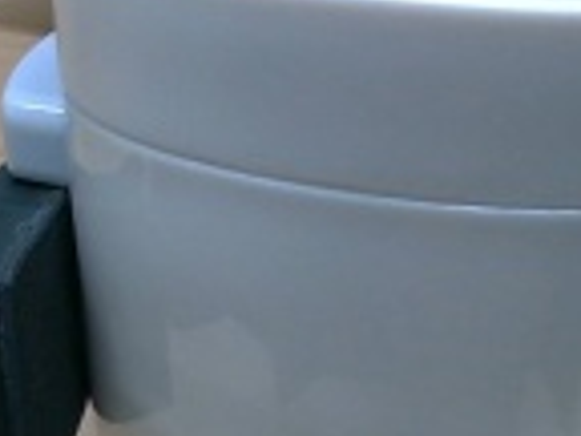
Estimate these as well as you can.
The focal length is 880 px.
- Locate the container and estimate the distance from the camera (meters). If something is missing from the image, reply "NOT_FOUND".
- (425, 220), 0.060 metres
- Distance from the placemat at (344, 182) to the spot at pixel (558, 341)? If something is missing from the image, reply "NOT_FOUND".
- NOT_FOUND
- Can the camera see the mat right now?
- No
